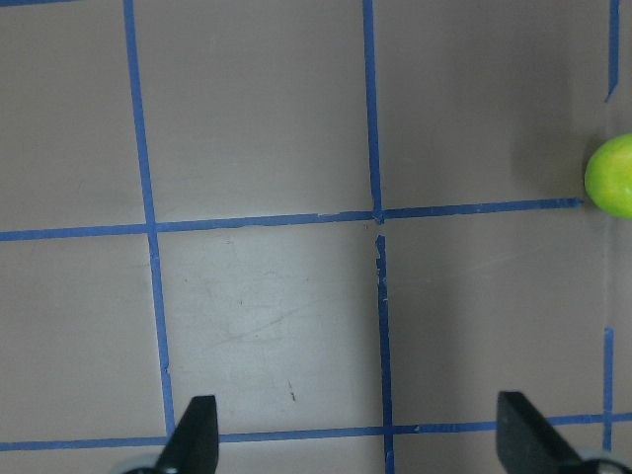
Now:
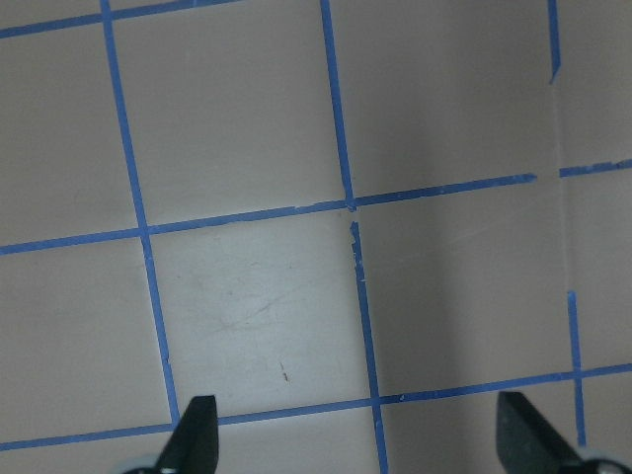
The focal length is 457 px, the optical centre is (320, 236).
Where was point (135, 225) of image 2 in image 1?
[143, 221]
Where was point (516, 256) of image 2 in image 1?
[553, 285]
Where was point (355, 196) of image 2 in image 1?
[383, 207]
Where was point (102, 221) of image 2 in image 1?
[107, 214]
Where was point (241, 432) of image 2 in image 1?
[241, 451]
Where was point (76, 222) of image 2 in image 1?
[79, 213]
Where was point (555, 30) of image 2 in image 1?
[616, 44]
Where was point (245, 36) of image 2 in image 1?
[278, 24]
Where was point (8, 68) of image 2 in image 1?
[17, 40]
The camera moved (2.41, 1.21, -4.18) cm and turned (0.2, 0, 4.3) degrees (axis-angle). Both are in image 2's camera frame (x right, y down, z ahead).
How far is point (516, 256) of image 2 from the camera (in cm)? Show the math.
Same point in image 1: (553, 285)
Lens distortion: small
Without the rotation = (553, 285) rotated by (-0.2, 0, -4.3) degrees = (556, 269)
Parallax in x = 556 - 516 = 40 px
Pixels from centre = 556 - 320 = 236 px
Depth = (focal length * move right - pixels from centre * move ahead) / parallax = (457 * 2.41 - 236 * (-4.18)) / 40 = (1101.37 - (-986.48)) / 40 = 2087.85 / 40 = 52.2 cm
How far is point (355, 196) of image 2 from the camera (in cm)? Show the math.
Same point in image 1: (383, 207)
Lens distortion: small
Without the rotation = (383, 207) rotated by (-0.2, 0, -4.3) degrees = (381, 204)
Parallax in x = 381 - 355 = 26 px
Pixels from centre = 381 - 320 = 61 px
Depth = (focal length * move right - pixels from centre * move ahead) / parallax = (457 * 2.41 - 61 * (-4.18)) / 26 = (1101.37 - (-254.98)) / 26 = 1356.35 / 26 = 52.2 cm
